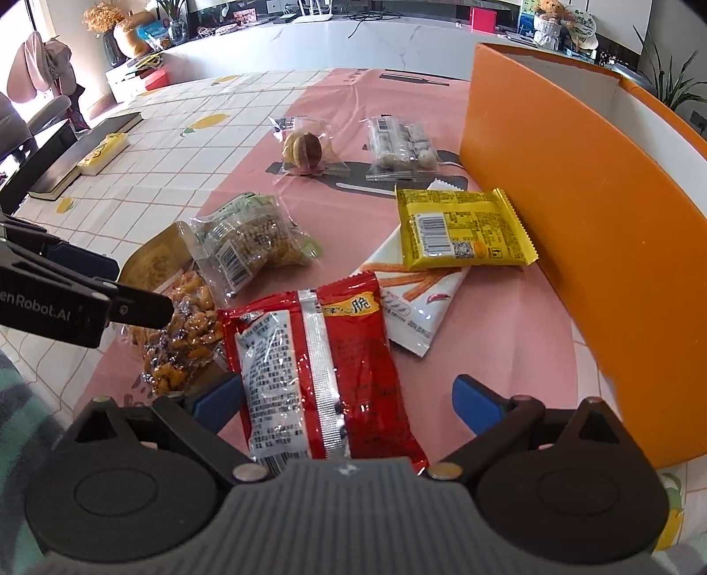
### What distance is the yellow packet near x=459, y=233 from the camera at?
Depth: 19.4cm.

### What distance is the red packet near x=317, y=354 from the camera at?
Depth: 15.0cm.

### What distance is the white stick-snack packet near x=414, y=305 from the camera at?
Depth: 18.4cm.

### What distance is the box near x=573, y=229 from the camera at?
Depth: 16.4cm.

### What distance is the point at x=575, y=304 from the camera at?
Depth: 17.9cm.

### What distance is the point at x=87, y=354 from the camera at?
Depth: 18.1cm.

